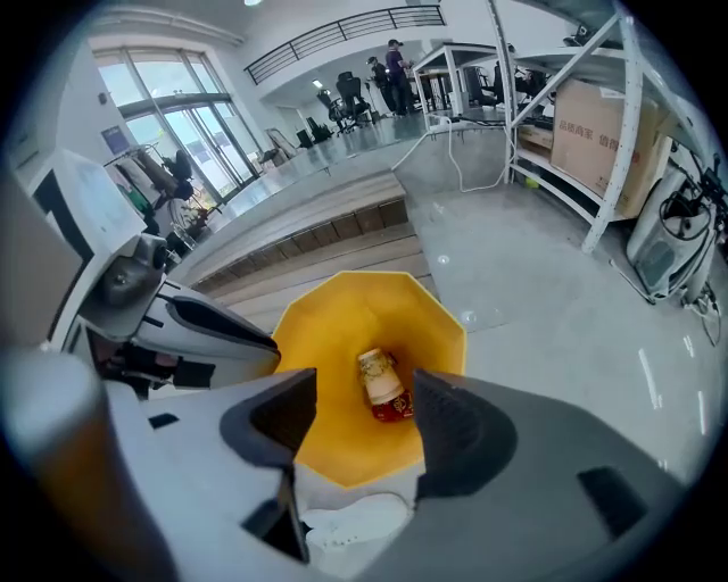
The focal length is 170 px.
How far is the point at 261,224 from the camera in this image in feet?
2.824

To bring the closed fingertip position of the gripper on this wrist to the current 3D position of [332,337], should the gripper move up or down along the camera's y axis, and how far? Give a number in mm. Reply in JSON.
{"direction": "down", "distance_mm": 33}

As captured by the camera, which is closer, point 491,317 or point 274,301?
point 491,317

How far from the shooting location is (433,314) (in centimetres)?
18.3

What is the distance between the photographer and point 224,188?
8.735 ft

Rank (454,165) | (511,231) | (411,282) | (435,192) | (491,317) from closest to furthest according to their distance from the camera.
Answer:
(411,282) → (491,317) → (511,231) → (454,165) → (435,192)

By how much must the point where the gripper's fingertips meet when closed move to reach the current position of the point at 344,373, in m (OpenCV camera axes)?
(-0.032, 0.117, 0.213)

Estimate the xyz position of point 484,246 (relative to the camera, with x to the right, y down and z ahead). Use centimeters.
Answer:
(42.2, -14.8, 52.1)

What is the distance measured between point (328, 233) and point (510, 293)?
0.621 meters

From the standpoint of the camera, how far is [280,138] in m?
3.491

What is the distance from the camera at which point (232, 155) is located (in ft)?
9.191

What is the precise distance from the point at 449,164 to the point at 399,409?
0.983 meters

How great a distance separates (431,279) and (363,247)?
25.8 centimetres

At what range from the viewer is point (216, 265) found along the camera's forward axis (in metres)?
0.786

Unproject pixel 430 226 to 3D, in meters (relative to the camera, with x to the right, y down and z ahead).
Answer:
(0.279, -0.256, 0.665)

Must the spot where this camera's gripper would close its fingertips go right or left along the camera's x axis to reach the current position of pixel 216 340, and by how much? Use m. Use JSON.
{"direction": "left", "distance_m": 0.083}

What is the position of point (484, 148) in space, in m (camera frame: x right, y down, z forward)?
(0.581, -0.676, 0.586)

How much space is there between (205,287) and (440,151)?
1479 millimetres

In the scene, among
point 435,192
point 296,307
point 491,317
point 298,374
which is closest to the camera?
point 298,374

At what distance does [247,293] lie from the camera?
0.657 m

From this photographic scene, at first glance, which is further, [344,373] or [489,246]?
[489,246]

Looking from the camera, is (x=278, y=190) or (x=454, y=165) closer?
(x=454, y=165)

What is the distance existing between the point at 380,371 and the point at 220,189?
425.1cm

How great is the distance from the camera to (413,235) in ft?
1.691

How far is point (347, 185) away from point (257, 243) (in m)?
0.485

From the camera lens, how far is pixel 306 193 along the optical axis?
2.629ft

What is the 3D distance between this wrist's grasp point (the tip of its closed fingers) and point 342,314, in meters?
0.173
